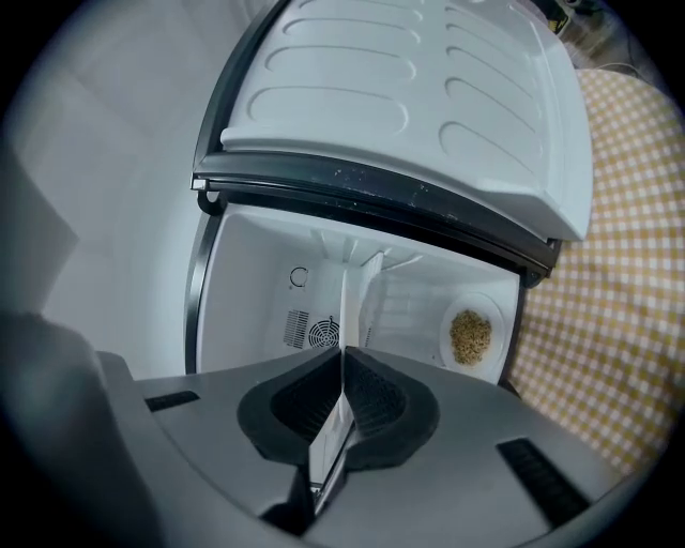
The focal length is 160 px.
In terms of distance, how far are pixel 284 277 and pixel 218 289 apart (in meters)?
0.19

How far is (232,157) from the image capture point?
0.353 feet

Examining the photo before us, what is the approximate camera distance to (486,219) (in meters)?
0.12

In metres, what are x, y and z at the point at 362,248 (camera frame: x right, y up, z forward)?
(0.025, 0.030, 0.215)

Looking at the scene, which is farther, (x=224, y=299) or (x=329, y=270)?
(x=329, y=270)

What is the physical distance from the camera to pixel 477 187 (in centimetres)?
10.4

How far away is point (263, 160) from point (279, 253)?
22.0 centimetres

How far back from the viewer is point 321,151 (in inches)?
4.24

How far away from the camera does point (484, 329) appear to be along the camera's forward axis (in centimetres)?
20.3

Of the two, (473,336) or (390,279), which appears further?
(390,279)

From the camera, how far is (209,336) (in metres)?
0.16

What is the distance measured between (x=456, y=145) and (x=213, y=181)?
224mm

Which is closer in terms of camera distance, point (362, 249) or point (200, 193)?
point (200, 193)

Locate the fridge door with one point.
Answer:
(428,108)

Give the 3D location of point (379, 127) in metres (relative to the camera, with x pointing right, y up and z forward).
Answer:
(0.028, 0.112, 0.101)

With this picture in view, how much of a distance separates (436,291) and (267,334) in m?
0.42

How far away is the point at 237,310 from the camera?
216 mm

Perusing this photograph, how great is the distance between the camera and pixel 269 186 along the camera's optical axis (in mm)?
122

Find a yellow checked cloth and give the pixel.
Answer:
[621,269]
